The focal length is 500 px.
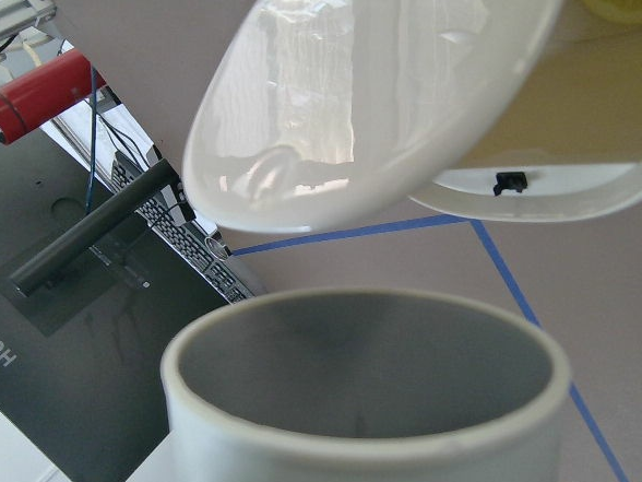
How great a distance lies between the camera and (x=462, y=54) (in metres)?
0.127

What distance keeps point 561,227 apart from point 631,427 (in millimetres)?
228

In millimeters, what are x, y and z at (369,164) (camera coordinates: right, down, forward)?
(12, -18, 121)

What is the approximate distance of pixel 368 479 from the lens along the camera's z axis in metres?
0.081

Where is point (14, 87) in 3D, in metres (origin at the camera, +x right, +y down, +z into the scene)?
(-0.395, -0.197, 0.642)

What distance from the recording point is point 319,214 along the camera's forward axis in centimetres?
11.8

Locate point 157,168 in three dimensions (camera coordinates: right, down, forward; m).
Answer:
(-0.240, -0.106, 0.739)

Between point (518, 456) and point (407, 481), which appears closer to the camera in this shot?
point (407, 481)

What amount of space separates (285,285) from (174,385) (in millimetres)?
599

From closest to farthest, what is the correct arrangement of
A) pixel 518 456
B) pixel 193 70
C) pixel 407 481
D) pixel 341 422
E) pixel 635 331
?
1. pixel 407 481
2. pixel 518 456
3. pixel 341 422
4. pixel 635 331
5. pixel 193 70

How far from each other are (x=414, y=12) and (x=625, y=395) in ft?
1.398

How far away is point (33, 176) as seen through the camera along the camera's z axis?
77.0 centimetres

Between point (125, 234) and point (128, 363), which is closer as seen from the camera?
point (128, 363)

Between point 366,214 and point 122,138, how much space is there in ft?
3.102

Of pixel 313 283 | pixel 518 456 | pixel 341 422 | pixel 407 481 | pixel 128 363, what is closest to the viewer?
pixel 407 481

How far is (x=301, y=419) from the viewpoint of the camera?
0.459 feet

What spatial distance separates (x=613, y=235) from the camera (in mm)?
342

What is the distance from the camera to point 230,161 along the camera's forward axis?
0.471 ft

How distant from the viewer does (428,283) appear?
50.2cm

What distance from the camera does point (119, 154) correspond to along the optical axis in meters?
0.994

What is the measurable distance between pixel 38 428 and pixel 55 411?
0.027 m

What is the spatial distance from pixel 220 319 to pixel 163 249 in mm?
690

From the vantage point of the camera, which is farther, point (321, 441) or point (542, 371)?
point (542, 371)
